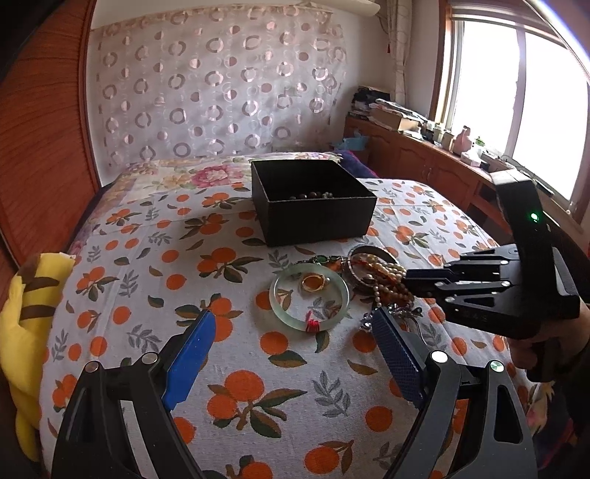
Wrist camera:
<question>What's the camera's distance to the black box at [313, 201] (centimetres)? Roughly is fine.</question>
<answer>22 centimetres</answer>
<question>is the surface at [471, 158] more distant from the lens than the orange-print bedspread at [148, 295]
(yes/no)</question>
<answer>Yes</answer>
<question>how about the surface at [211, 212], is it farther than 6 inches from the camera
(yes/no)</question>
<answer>Yes</answer>
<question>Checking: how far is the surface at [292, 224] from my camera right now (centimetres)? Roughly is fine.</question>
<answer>23 centimetres</answer>
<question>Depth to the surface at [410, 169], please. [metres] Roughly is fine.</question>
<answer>1.43 metres</answer>
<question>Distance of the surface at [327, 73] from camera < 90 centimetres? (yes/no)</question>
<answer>No</answer>
